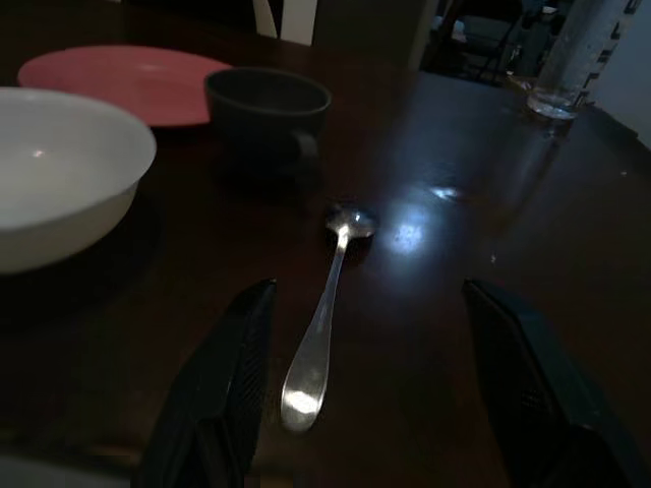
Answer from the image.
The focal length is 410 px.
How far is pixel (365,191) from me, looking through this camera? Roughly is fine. roughly 35 cm
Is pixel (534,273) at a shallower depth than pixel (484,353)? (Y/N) N
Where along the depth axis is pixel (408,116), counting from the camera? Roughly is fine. roughly 52 cm
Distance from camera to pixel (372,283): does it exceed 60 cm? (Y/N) N
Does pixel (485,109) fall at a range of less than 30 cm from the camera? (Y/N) N
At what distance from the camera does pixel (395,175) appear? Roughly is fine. roughly 38 cm
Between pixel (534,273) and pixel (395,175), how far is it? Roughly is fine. roughly 15 cm
